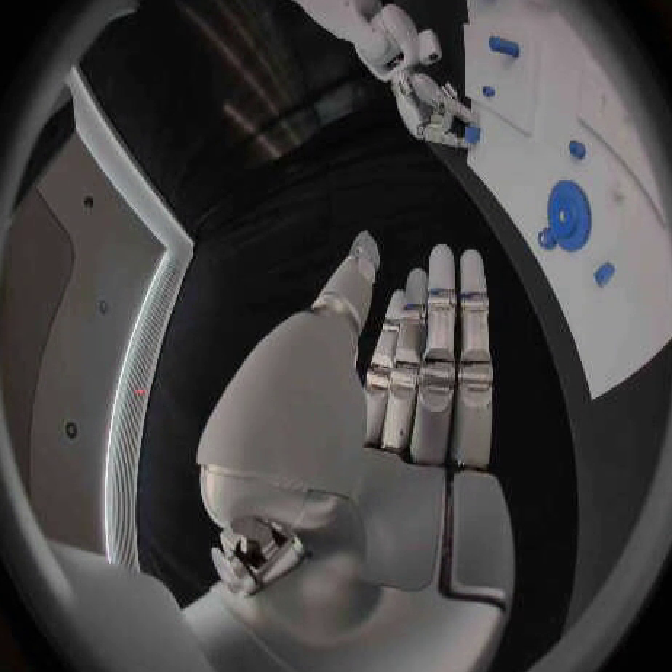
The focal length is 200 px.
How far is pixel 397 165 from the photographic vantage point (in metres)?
0.991

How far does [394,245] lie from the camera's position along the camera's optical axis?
76.2cm

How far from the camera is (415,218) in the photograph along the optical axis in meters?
0.786

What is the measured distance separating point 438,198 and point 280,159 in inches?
41.26

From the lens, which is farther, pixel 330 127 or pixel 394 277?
pixel 330 127

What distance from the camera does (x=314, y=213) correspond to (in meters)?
1.011

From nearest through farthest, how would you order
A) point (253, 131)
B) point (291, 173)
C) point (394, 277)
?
point (394, 277)
point (253, 131)
point (291, 173)

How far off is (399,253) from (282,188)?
40.59 inches

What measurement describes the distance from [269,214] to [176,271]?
0.814 metres

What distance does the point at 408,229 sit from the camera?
30.50 inches

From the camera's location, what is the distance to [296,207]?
1.098 m

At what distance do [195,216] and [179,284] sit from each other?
450 millimetres

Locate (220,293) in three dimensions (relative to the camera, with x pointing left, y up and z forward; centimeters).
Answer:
(65.6, 19.2, 99.9)

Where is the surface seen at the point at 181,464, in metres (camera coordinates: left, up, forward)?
(0.681, -0.456, 0.640)

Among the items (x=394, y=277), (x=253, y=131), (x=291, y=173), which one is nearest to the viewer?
(x=394, y=277)

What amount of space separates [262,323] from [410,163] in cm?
110.9

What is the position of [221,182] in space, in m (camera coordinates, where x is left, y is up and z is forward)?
(0.823, 0.874, 1.111)

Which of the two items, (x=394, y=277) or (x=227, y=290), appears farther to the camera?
(x=227, y=290)

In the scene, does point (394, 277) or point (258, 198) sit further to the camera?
point (258, 198)

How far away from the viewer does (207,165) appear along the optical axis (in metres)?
0.976

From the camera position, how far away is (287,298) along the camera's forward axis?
82.3 centimetres

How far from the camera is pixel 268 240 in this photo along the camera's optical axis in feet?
3.419

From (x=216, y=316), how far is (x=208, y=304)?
131mm
